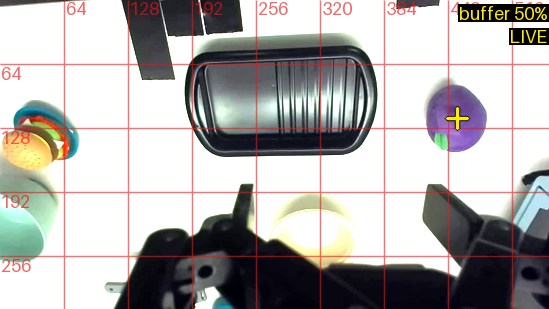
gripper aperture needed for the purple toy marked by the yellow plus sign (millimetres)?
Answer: 82
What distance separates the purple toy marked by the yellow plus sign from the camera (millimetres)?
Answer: 392
